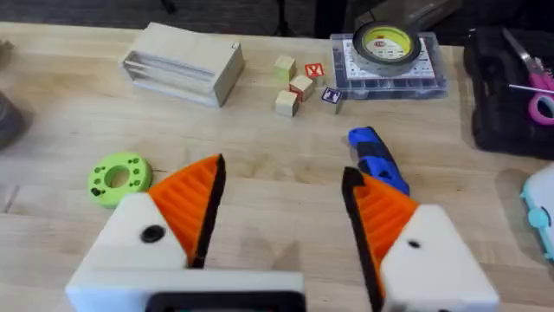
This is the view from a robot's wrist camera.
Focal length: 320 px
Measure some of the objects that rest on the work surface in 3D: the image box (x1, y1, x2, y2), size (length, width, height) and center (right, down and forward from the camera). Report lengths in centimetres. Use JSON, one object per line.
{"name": "green plastic ring", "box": [87, 153, 152, 208], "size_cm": [8.9, 7.8, 2.1], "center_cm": [-23.6, 3.5, 48.5]}
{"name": "small wooden block", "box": [274, 90, 299, 117], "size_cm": [3.4, 3.2, 3.1], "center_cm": [1.8, -8.5, 53.3]}
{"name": "small wooden block", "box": [321, 88, 342, 114], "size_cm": [3.3, 3.1, 3.1], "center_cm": [9.3, -8.9, 53.2]}
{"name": "clear plastic organizer case", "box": [331, 32, 448, 100], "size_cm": [19.0, 13.4, 3.6], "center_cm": [19.4, -15.7, 56.2]}
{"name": "white wooden box", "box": [119, 23, 244, 107], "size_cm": [19.1, 11.0, 5.4], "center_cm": [-16.4, -16.3, 57.1]}
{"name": "small wooden block", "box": [289, 75, 315, 102], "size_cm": [3.4, 3.4, 3.2], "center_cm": [4.2, -11.4, 54.8]}
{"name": "small wooden block", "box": [305, 63, 325, 87], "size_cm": [3.2, 2.9, 3.1], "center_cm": [6.6, -14.0, 56.1]}
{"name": "small wooden block", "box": [274, 55, 296, 82], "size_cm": [3.5, 3.4, 3.1], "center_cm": [1.6, -15.6, 57.2]}

